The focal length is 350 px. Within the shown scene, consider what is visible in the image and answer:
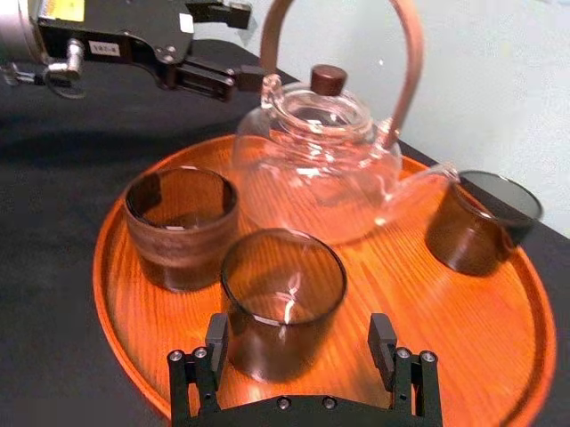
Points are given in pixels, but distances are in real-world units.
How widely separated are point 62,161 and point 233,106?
0.229m

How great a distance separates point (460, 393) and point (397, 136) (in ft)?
0.547

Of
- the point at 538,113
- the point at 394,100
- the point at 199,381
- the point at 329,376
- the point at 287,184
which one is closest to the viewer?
the point at 199,381

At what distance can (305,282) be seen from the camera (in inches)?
8.85

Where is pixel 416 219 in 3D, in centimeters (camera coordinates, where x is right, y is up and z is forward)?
(12.0, 0.0, 32.6)

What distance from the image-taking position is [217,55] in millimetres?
681

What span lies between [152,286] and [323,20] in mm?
485

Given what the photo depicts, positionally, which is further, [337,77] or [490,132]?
[490,132]

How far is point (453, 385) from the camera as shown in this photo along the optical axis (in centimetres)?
20.6

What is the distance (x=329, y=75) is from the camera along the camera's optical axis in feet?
0.814

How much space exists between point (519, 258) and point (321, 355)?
0.188 m

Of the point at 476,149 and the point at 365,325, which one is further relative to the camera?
the point at 476,149

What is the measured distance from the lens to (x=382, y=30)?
1.497 ft

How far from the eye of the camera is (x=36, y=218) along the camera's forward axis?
0.278 m

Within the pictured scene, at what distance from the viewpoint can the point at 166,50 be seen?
24.2cm

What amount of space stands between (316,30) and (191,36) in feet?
1.195

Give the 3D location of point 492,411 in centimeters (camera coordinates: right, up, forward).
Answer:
(11.6, -10.9, 19.6)

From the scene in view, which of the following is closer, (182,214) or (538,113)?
(182,214)

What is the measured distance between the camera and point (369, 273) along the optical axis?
26.9 cm

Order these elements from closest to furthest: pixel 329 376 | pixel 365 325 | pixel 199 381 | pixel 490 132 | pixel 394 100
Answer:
pixel 199 381, pixel 329 376, pixel 365 325, pixel 490 132, pixel 394 100

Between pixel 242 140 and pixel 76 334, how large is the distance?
174 millimetres

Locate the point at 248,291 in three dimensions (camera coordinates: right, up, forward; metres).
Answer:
(-0.025, -0.048, 0.234)

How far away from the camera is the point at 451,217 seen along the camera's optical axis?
269mm
